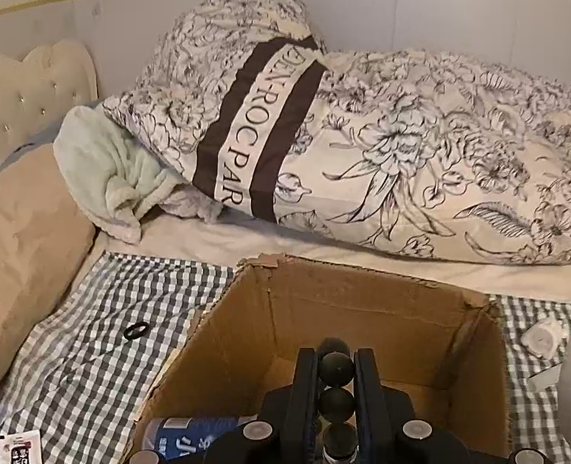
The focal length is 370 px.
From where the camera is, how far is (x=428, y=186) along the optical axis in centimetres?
50.6

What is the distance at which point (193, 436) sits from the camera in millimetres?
184

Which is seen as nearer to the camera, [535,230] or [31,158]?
[535,230]

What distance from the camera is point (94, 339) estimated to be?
1.431 ft

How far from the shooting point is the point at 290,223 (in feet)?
1.836

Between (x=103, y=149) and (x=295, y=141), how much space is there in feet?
1.218

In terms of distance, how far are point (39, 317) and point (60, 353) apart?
0.233 ft

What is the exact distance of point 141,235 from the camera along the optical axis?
666 mm

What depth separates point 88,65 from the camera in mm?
1343

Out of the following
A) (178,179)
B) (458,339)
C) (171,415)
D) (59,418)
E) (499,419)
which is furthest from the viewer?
(178,179)

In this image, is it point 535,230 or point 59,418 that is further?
point 535,230

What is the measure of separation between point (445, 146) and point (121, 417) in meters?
0.575

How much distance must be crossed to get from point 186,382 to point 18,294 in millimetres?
345

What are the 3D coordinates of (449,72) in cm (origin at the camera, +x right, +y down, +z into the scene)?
(32.0, -33.4, 64.7)

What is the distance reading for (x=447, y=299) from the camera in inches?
11.26

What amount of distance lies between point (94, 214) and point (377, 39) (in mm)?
983

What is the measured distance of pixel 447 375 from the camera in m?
0.334

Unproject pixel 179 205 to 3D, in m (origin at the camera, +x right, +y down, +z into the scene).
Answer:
(-0.198, -0.052, 0.668)

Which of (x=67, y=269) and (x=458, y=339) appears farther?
(x=67, y=269)

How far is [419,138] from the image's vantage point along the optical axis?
52.7cm

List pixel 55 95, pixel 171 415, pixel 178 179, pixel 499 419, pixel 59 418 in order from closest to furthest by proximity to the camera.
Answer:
1. pixel 499 419
2. pixel 171 415
3. pixel 59 418
4. pixel 178 179
5. pixel 55 95

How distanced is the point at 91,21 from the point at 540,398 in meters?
1.881

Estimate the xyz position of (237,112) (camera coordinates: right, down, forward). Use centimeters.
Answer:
(-7.4, -17.7, 52.7)
